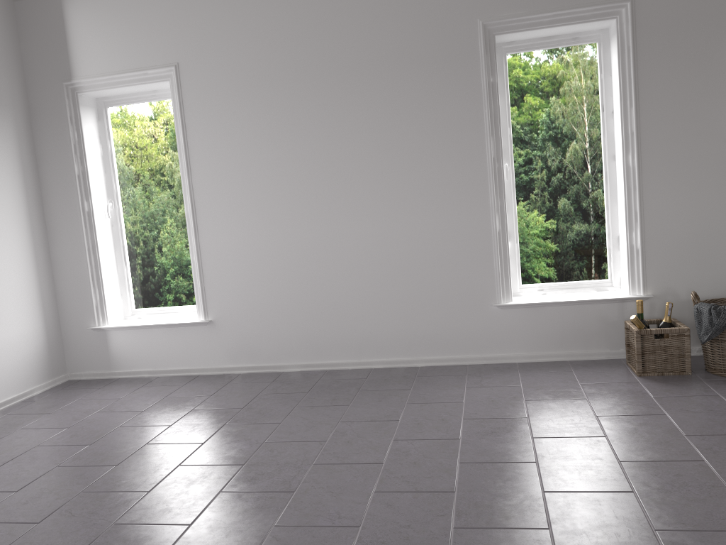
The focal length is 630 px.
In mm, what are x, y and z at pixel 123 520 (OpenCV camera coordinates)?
(-872, 900, 2284)

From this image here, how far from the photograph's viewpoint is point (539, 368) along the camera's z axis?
12.3 feet

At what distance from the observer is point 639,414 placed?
2.87 m

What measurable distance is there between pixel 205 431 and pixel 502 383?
162 centimetres

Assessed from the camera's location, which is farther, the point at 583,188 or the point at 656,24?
the point at 583,188

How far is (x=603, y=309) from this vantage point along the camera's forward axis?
3.80m

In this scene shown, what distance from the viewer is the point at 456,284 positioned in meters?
3.94

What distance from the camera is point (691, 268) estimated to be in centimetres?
368

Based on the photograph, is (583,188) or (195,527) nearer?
(195,527)

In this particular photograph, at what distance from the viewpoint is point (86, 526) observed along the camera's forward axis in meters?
2.26

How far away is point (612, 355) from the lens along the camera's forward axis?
3.81 m

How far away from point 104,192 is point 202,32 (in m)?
1.36

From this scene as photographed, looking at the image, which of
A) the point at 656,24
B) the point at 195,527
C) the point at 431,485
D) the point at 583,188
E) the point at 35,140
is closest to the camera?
the point at 195,527

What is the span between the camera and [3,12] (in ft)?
13.7

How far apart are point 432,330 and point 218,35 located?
234cm

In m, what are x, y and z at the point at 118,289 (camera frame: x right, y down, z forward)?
(-1.80, 0.13, 4.62)

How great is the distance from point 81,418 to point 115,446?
640 millimetres

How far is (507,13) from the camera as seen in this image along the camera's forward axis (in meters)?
3.70

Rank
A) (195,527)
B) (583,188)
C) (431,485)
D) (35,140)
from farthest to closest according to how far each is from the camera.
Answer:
1. (35,140)
2. (583,188)
3. (431,485)
4. (195,527)

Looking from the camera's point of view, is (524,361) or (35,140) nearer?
(524,361)

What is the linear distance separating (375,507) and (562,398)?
1.38 meters

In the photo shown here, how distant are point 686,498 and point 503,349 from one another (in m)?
1.89

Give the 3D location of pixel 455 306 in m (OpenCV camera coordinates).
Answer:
(0.58, 0.21, 3.96)
